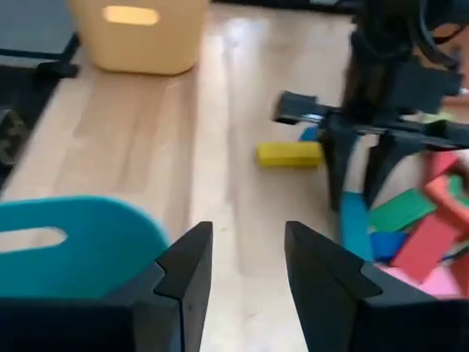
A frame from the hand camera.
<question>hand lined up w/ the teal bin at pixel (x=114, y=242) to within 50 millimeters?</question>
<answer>no</answer>
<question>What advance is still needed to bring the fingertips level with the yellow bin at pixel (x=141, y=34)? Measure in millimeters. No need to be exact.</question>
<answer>333 millimeters</answer>
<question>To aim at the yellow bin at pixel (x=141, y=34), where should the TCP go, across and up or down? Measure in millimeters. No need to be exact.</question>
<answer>left: 107 millimeters; up: 85 millimeters</answer>
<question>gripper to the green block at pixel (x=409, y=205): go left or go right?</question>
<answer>right</answer>
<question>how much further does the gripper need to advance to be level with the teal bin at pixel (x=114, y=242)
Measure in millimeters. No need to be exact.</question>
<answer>67 millimeters</answer>
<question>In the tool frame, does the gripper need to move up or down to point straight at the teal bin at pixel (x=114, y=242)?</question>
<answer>down</answer>
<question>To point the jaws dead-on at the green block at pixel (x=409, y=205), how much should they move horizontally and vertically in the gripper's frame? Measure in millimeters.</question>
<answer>right: 184 millimeters; down: 83 millimeters</answer>
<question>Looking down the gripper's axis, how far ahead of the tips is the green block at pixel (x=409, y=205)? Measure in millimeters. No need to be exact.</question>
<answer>191 millimeters</answer>
